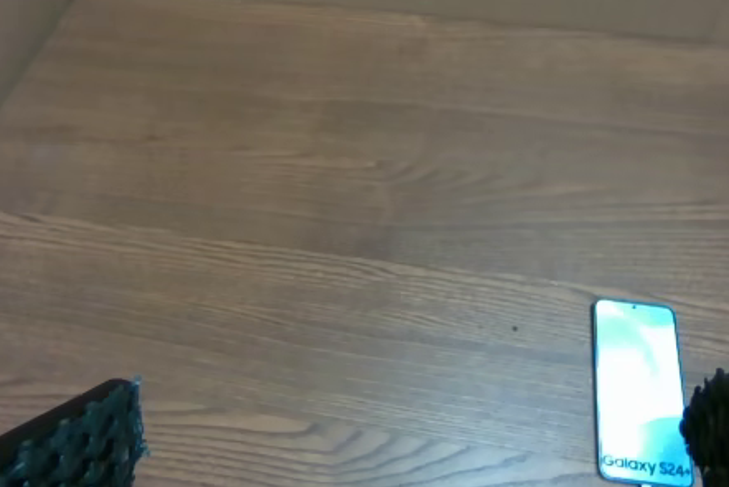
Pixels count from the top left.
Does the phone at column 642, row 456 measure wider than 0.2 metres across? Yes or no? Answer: no
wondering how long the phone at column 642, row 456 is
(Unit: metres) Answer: 0.157 metres
